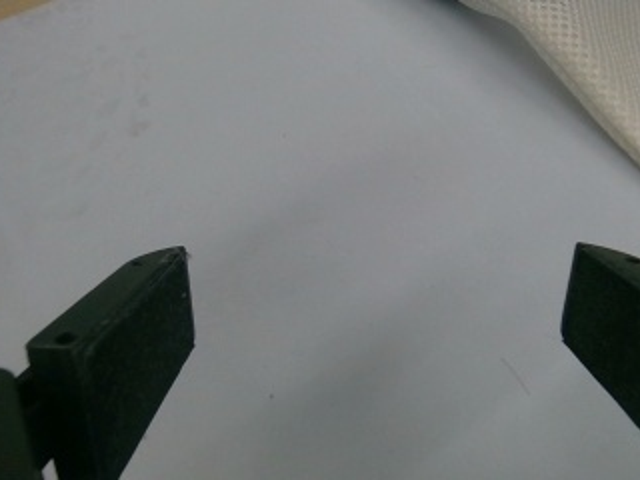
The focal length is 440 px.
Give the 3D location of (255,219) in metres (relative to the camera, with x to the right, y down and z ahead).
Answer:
(-0.028, -0.009, 0.191)

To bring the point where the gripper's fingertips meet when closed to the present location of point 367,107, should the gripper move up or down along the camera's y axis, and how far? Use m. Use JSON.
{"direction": "up", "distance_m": 0.074}

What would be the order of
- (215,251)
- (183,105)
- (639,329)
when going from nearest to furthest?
(639,329) < (215,251) < (183,105)

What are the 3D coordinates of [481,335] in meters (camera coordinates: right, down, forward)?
(0.056, 0.033, 0.148)

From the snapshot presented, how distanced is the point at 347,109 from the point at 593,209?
11.9 centimetres

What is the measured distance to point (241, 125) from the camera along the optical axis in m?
0.224

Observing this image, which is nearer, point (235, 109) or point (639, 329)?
point (639, 329)

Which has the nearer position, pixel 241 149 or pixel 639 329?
pixel 639 329

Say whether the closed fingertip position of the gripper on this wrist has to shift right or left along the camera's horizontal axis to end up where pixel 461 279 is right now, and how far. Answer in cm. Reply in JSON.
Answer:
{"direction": "right", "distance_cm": 4.0}

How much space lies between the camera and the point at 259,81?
0.241 metres

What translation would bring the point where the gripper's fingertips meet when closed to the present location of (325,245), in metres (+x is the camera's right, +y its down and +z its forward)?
(-0.011, -0.006, 0.065)

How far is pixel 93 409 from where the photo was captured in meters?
0.061

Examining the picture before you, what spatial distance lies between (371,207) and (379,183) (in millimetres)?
13

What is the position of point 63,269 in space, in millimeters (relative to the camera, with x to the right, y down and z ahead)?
(-114, 13, 195)

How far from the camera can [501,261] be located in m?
0.161

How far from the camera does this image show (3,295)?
0.193 m

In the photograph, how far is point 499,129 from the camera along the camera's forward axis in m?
0.194

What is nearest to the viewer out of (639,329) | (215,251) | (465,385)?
(639,329)

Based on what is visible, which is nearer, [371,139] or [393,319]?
[393,319]

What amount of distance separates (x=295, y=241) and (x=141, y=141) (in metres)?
0.111

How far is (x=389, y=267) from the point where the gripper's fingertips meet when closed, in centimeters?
5.6

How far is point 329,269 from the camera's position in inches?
6.75

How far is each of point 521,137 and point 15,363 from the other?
23.1 centimetres

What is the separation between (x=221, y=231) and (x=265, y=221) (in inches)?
0.78

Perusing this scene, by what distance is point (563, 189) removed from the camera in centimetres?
17.2

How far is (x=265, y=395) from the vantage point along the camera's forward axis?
0.492ft

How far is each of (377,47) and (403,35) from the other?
0.055 ft
